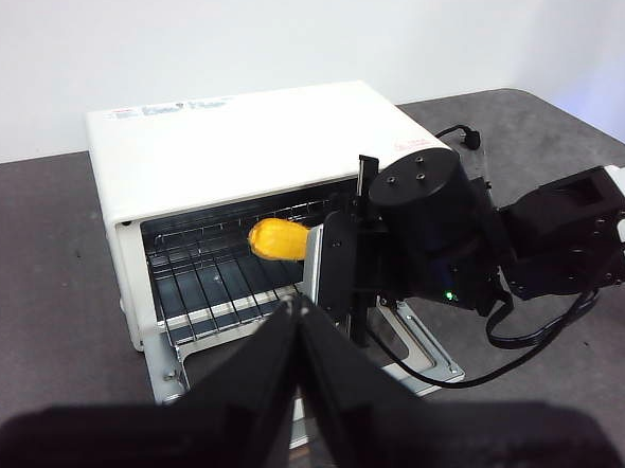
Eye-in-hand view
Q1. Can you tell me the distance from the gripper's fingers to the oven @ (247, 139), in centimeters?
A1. 40.0 cm

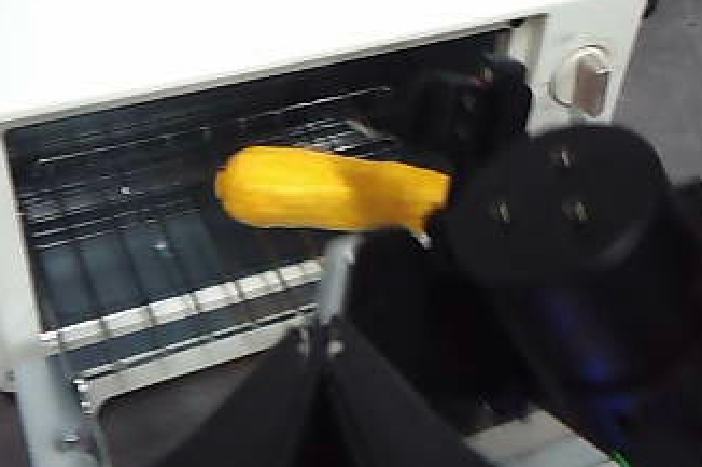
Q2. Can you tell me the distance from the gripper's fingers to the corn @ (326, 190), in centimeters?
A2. 35.2 cm

